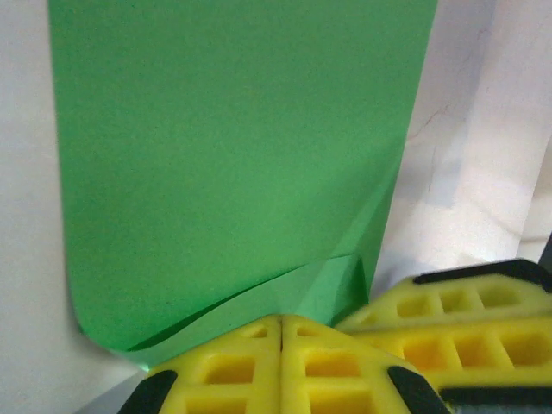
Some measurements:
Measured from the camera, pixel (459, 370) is 8.2 cm away.
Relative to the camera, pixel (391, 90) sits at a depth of 10.8 cm.
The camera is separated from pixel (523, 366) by 8.7 cm.
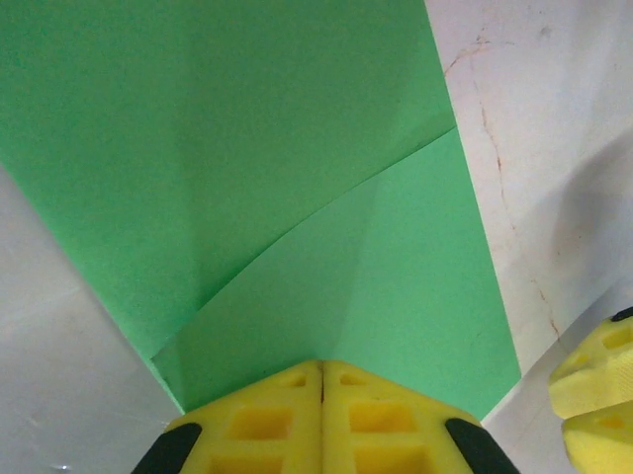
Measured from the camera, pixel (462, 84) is 10.9 cm away.
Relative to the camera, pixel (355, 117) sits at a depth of 9.3 cm.
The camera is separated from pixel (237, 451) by 5.8 cm.
